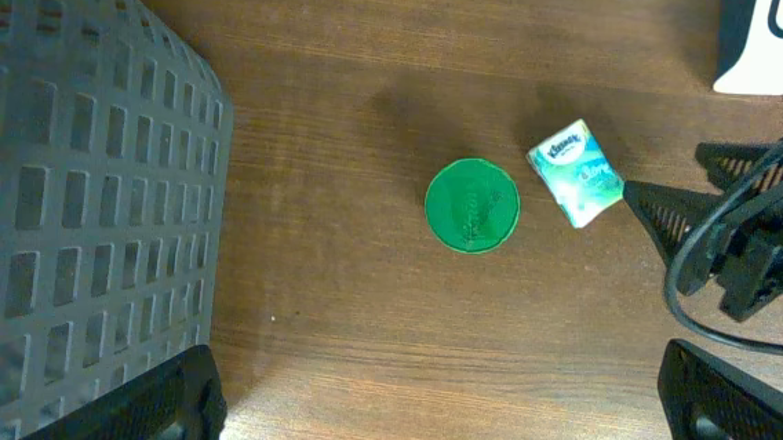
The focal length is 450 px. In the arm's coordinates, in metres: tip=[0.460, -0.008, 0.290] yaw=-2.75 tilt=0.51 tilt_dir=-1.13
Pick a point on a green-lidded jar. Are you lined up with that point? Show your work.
Green-lidded jar: at (473, 200)
Spot straight below the gripper: (451, 264)
Offset right in the image ~ 0.015 m
Offset up in the image ~ 0.050 m
Image right, in the arm's axes = (cos(yaw), sin(yaw)) = (cos(-2.75), sin(-2.75)) = (-0.924, -0.382)
Image up, in the arm's axes = (-sin(yaw), cos(yaw)) = (0.382, -0.924)
Move = offset right * image right + offset up * image up = 0.015 * (-0.924, -0.382) + 0.050 * (0.382, -0.924) = (0.005, -0.052) m
Target = tip + move = (0.460, -0.008) + (0.005, -0.052) = (0.465, -0.060) m
Distance to move = sqrt(0.005**2 + (-0.052)**2) = 0.052 m
Lined up (within 0.02 m)? 0.052 >= 0.02, so no
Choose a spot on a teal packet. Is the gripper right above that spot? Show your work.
Teal packet: at (568, 160)
Spot straight below the gripper: (451, 264)
Offset right in the image ~ 0.094 m
Offset up in the image ~ 0.087 m
Image right, in the arm's axes = (cos(yaw), sin(yaw)) = (cos(-2.75), sin(-2.75)) = (-0.924, -0.382)
Image up, in the arm's axes = (-sin(yaw), cos(yaw)) = (0.382, -0.924)
Move = offset right * image right + offset up * image up = 0.094 * (-0.924, -0.382) + 0.087 * (0.382, -0.924) = (-0.054, -0.116) m
Target = tip + move = (0.460, -0.008) + (-0.054, -0.116) = (0.406, -0.124) m
Distance to move = sqrt((-0.054)**2 + (-0.116)**2) = 0.128 m
Lined up (within 0.02 m)? 0.128 >= 0.02, so no
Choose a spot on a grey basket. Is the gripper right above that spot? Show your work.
Grey basket: at (117, 109)
Spot straight below the gripper: (451, 264)
Offset right in the image ~ -0.181 m
Offset up in the image ~ 0.094 m
Image right, in the arm's axes = (cos(yaw), sin(yaw)) = (cos(-2.75), sin(-2.75)) = (-0.924, -0.382)
Image up, in the arm's axes = (-sin(yaw), cos(yaw)) = (0.382, -0.924)
Move = offset right * image right + offset up * image up = -0.181 * (-0.924, -0.382) + 0.094 * (0.382, -0.924) = (0.203, -0.018) m
Target = tip + move = (0.460, -0.008) + (0.203, -0.018) = (0.663, -0.026) m
Distance to move = sqrt(0.203**2 + (-0.018)**2) = 0.204 m
Lined up (within 0.02 m)? 0.204 >= 0.02, so no
